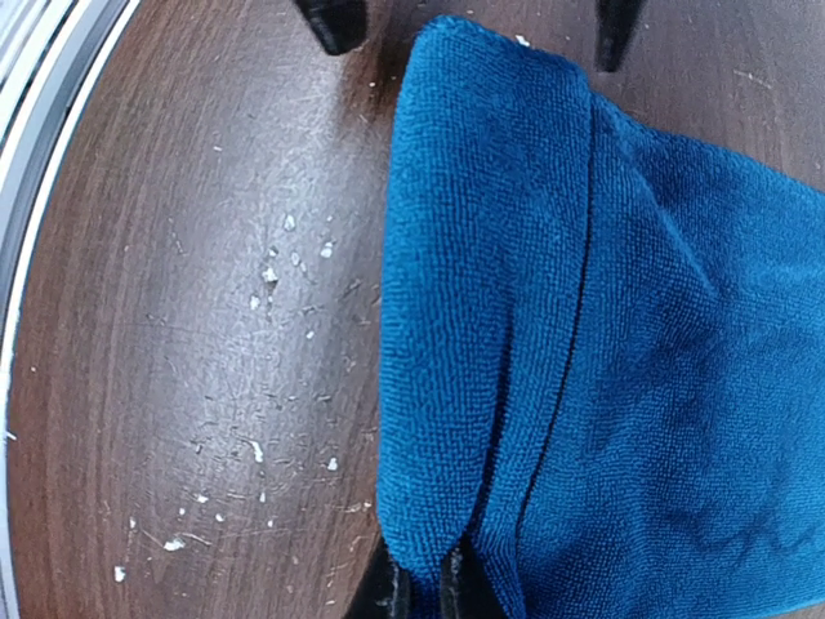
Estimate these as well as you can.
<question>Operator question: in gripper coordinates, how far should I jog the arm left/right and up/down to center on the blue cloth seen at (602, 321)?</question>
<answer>Right 4.2 centimeters and up 4.5 centimeters.</answer>
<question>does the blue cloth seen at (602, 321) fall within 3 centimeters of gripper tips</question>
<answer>Nope.</answer>
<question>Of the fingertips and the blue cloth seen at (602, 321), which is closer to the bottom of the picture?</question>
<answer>The fingertips.</answer>
